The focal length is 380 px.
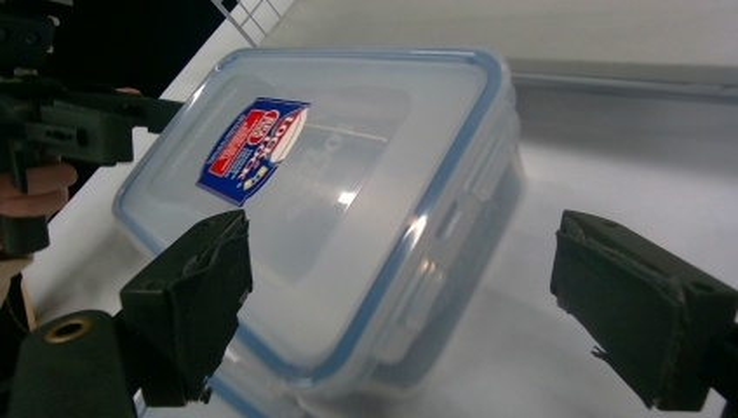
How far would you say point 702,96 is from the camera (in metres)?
0.15

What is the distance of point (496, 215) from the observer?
0.561 ft

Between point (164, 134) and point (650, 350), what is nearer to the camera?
point (650, 350)

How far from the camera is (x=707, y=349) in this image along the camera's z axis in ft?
0.20

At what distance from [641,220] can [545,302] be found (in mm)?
47

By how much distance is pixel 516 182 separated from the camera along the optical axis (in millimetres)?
174

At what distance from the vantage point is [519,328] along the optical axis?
144mm

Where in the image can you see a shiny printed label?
[253, 148]

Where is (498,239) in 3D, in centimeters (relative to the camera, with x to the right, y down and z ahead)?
(5.7, 1.3, 16.5)

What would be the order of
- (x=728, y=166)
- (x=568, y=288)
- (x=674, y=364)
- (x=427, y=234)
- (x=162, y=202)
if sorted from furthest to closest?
(x=162, y=202) > (x=728, y=166) > (x=427, y=234) > (x=568, y=288) > (x=674, y=364)

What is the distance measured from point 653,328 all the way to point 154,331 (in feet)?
0.28

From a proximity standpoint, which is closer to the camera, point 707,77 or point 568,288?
point 568,288

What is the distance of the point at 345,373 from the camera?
101 mm

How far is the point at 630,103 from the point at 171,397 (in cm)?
19.5

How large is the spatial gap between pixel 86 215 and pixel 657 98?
0.49 m

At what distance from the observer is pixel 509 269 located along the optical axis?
157 millimetres

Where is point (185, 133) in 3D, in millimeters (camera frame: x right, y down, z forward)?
(-102, -42, 210)

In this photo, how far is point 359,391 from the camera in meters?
0.16
